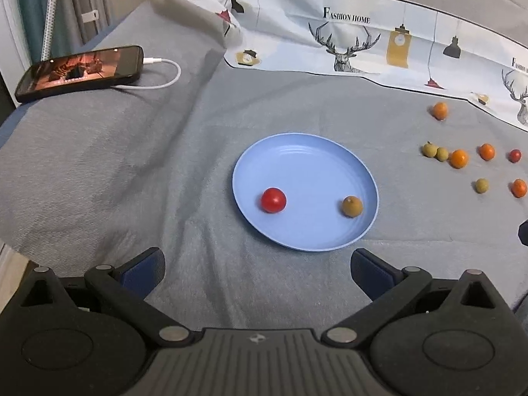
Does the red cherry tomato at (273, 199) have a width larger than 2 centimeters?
Yes.
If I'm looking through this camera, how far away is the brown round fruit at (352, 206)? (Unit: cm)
36 centimeters.
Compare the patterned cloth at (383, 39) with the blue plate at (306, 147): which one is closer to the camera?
The blue plate.
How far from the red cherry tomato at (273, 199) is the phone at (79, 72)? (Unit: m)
0.28 meters.
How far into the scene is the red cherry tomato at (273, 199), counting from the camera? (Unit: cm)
35 centimeters.
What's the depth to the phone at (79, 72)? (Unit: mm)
263 millimeters.
